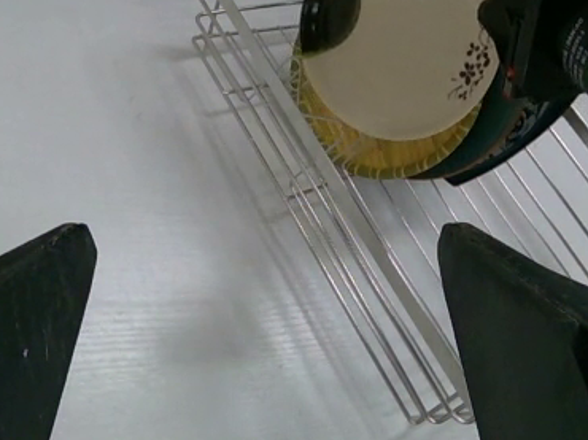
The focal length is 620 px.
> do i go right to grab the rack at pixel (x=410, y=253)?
Yes.
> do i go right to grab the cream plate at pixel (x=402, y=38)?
Yes.
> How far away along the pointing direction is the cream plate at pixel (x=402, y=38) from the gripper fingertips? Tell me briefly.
It's 28.2 cm.
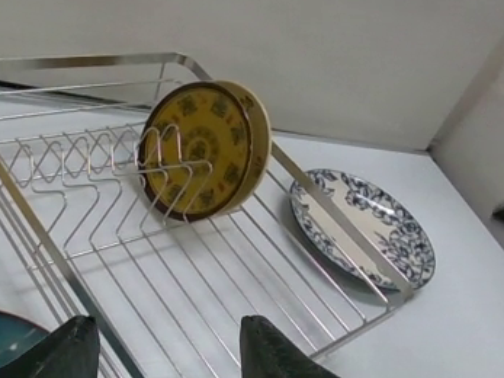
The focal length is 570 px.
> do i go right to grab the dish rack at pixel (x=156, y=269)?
No.
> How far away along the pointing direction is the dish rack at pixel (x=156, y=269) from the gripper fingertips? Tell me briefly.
It's 28.9 cm.
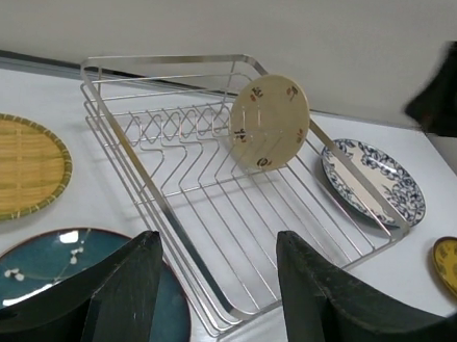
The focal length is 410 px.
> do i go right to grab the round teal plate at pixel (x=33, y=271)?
No.
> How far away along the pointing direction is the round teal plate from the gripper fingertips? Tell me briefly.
It's 12.1 cm.
